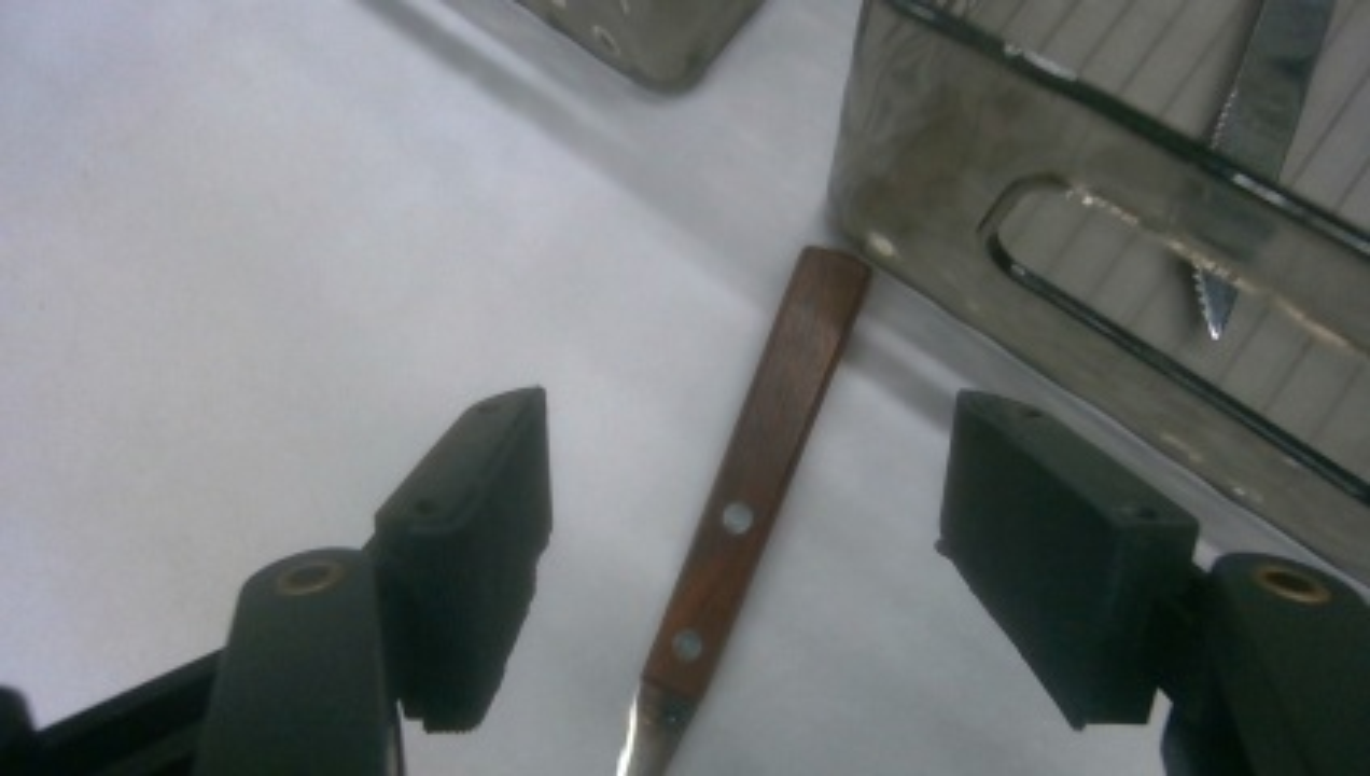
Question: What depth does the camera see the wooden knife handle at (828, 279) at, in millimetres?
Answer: 151 millimetres or so.

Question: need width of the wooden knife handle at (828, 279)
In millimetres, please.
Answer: About 13 millimetres across.

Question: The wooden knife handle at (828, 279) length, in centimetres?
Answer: Looks like 9.7 centimetres.

